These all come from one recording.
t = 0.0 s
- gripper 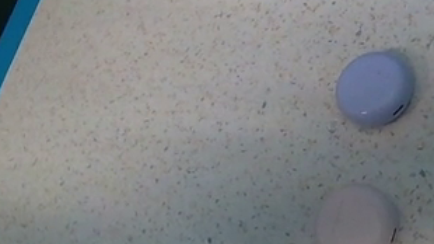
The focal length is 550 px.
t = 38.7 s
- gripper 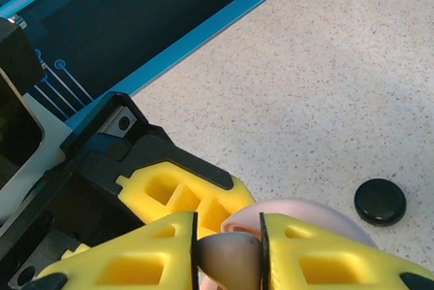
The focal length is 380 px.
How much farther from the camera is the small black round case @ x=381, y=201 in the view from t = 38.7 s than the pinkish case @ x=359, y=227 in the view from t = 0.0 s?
6.7 cm.
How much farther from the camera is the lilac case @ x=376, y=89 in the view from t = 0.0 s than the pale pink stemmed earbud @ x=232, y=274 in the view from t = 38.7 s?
25.7 cm.
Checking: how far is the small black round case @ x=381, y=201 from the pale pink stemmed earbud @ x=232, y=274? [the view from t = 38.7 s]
Around 33.6 cm.
